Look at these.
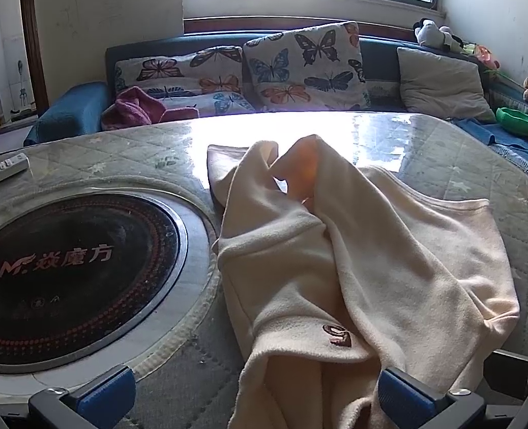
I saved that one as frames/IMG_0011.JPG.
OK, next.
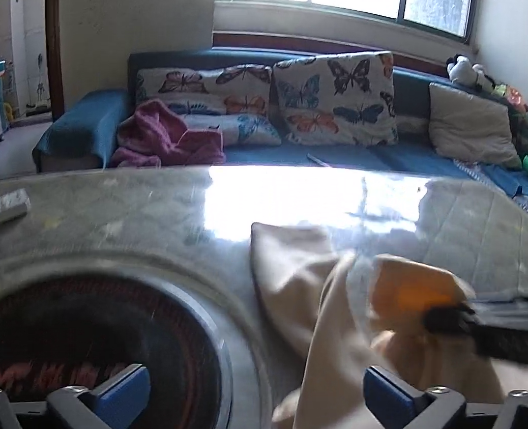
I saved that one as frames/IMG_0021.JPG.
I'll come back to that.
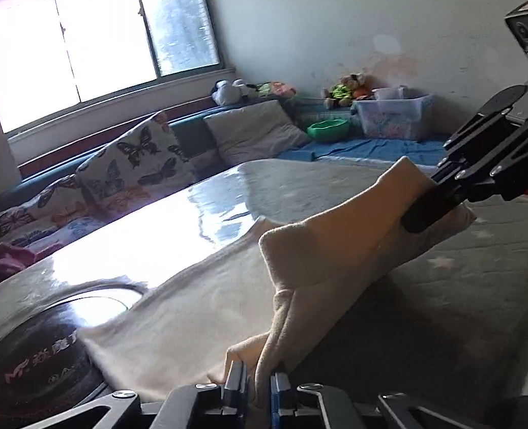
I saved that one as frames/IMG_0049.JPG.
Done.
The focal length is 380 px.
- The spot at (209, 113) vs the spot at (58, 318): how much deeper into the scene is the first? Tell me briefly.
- Just about 206.8 cm.
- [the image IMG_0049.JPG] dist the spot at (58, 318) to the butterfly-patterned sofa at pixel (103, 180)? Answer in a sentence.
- It comes to 163.4 cm.
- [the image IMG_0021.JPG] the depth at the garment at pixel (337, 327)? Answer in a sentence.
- Its depth is about 19.5 cm.
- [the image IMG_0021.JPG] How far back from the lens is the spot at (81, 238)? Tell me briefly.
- Depth: 34.4 cm.
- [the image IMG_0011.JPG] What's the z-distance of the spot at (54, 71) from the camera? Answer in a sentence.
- The spot at (54, 71) sits about 170.8 cm away.
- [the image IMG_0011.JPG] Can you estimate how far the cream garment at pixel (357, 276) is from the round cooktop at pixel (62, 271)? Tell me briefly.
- About 22.4 cm, straight-line.
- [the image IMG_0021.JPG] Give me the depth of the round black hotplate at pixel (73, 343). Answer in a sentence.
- It's 23.3 cm away.
